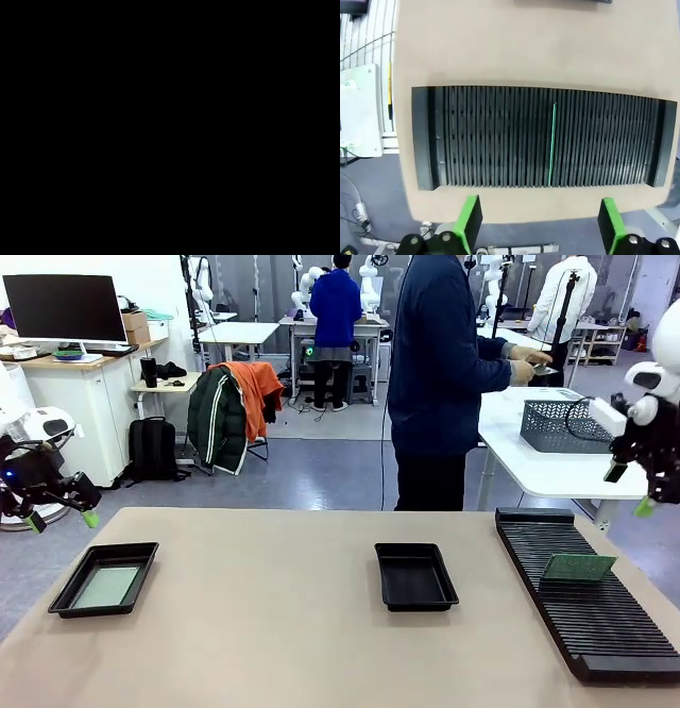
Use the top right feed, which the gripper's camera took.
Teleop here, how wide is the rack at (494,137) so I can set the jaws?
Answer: Approx. 17.5 centimetres.
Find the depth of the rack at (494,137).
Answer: Approx. 36.5 centimetres.
